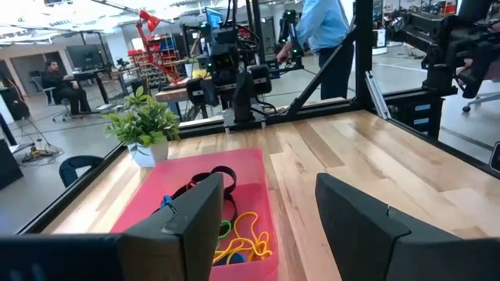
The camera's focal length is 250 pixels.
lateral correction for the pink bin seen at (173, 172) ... Left.
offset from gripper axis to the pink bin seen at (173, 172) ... 15.5 cm to the left, 15.4 cm down.
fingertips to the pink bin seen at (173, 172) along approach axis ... 31.8 cm.
